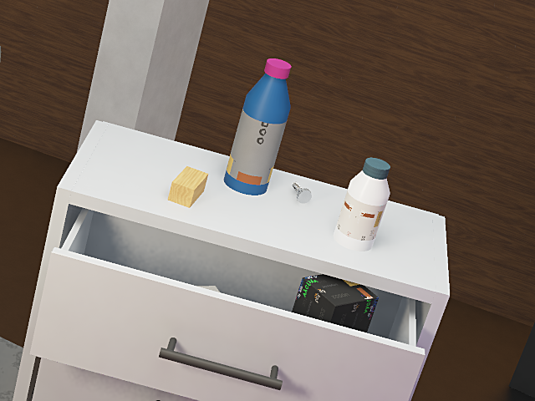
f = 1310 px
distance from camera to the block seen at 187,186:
5.0 feet.
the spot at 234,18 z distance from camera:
14.3 feet.
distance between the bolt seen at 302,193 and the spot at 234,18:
9.2 feet.
